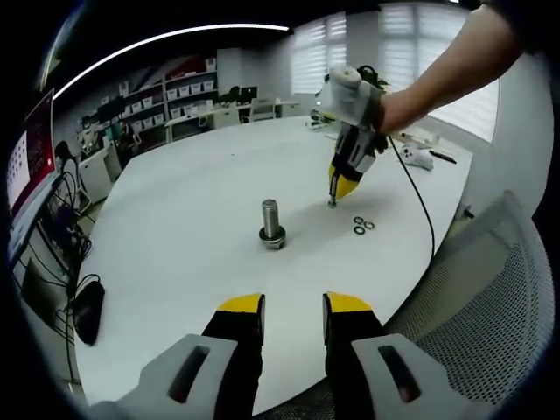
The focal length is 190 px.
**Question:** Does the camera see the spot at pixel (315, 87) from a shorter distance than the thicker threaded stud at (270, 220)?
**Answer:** nope

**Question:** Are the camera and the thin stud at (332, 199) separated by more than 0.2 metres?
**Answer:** yep

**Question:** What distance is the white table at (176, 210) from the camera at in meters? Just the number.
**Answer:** 0.33

